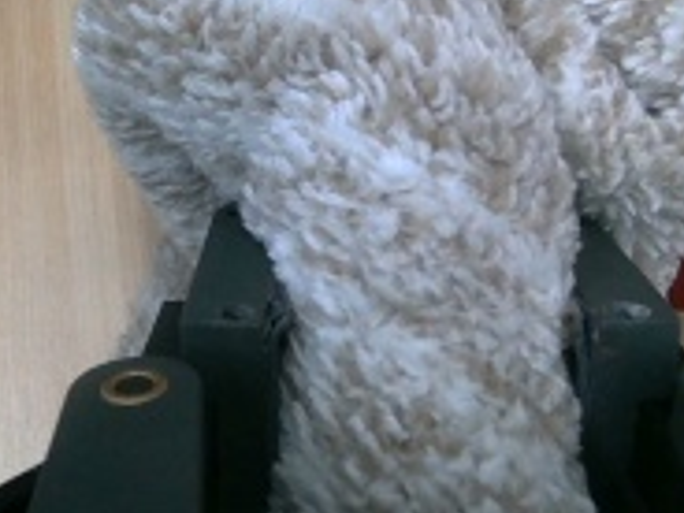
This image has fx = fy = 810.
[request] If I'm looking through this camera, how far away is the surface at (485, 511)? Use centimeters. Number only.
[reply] 7.2
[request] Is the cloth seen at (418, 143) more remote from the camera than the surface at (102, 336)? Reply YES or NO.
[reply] NO.
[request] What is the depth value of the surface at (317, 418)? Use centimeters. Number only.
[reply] 7.6
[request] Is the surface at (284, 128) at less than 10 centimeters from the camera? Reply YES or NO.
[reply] YES.
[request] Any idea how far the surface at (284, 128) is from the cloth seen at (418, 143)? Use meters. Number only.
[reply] 0.014
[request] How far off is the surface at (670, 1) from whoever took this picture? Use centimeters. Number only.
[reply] 7.8
